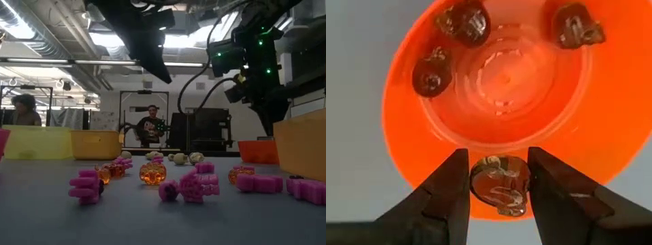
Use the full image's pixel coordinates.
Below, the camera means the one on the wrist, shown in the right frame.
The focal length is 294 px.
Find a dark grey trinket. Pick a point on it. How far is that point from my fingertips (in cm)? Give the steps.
Where the fingertips would meet: at (497, 166), depth ≈ 10.9 cm
Dark grey trinket: at (499, 179), depth ≈ 9.4 cm
Forward = object depth - fingertip depth = 9.4 - 10.9 = -1.5 cm
Right of the fingertips ≈ -0.1 cm
Down from the fingertips ≈ 0.2 cm
Distance = sqrt(forward^2 + right^2 + down^2) = sqrt((-1.5)^2 + (-0.1)^2 + 0.2^2) = 1.5 cm
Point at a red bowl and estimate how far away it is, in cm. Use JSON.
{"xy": [407, 109], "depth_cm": 13.0}
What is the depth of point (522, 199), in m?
0.095
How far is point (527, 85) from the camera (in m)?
0.157
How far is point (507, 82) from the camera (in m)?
0.154
